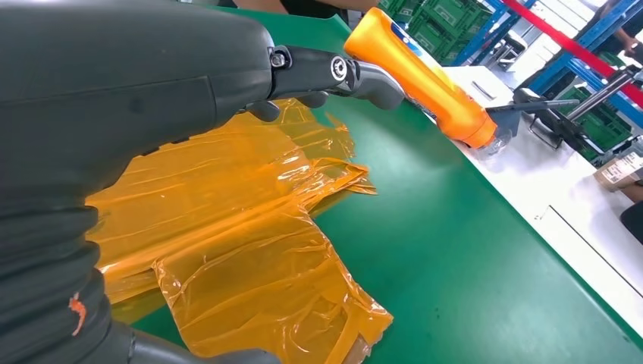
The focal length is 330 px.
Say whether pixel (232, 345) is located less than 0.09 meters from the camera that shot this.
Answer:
no
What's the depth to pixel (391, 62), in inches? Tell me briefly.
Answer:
The camera is separated from pixel (391, 62) by 19.1 inches.
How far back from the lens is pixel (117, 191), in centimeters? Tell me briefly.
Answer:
The distance between the lens and pixel (117, 191) is 22.9 centimeters.
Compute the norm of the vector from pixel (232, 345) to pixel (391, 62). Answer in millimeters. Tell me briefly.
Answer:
The estimated distance from pixel (391, 62) to pixel (232, 345) is 430 millimeters.
